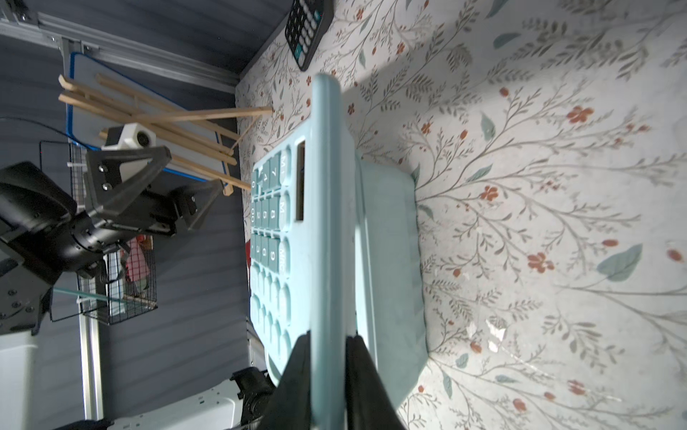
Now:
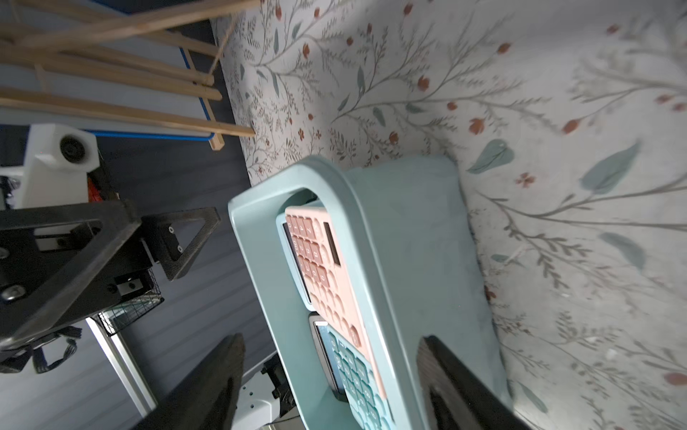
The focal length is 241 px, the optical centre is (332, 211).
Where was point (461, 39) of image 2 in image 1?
[361, 130]
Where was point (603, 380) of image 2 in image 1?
[436, 292]
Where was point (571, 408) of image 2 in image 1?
[431, 322]
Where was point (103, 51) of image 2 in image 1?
[171, 127]
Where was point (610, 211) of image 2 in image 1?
[418, 196]
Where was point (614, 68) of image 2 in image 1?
[407, 139]
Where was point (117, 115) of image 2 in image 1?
[172, 161]
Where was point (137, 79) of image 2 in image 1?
[186, 144]
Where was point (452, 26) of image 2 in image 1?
[357, 125]
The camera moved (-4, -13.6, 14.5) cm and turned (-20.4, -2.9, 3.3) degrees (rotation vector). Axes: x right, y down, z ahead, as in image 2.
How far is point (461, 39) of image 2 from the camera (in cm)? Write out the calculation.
In image 1: (361, 130)
Lens distortion: small, but non-square pixels can throw off triangulation
Depth ≈ 17.5 cm
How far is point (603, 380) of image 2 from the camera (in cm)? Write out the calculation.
In image 1: (436, 292)
Lens distortion: small, but non-square pixels can throw off triangulation
Depth ≈ 17.2 cm
